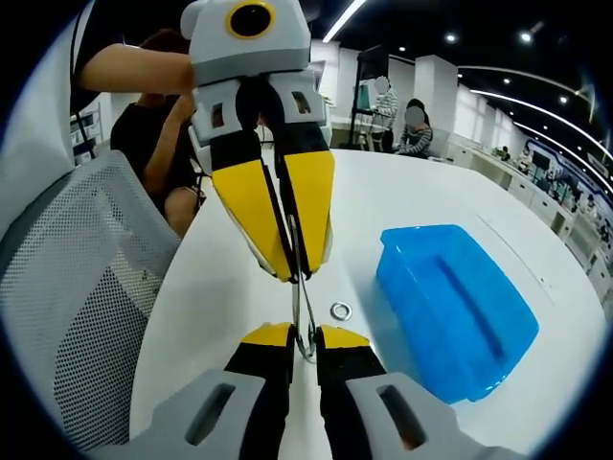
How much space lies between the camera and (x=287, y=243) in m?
0.07

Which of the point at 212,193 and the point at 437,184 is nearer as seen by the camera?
the point at 212,193

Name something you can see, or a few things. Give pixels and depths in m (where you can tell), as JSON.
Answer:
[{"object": "tweezers", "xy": [302, 316]}, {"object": "washer", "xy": [341, 310], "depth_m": 0.169}]

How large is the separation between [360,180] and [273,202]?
1.305 ft

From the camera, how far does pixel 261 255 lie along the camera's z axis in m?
0.07

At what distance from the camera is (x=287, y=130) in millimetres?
83

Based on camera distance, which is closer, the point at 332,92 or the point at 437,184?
the point at 437,184

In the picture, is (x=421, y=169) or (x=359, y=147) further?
(x=359, y=147)

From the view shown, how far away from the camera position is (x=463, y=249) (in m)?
0.19

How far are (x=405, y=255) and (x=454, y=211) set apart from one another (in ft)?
0.87

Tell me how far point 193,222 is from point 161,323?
0.553ft

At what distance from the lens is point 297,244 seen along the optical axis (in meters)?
0.07

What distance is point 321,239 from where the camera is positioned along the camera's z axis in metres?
0.07

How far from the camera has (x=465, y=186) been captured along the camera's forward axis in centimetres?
51.3

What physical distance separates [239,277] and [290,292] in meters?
0.06

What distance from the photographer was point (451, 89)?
8.278 ft

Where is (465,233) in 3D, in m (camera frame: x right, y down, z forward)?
(0.185, -0.001, 0.185)

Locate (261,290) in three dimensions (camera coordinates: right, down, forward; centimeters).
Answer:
(-4.3, 5.3, 18.3)
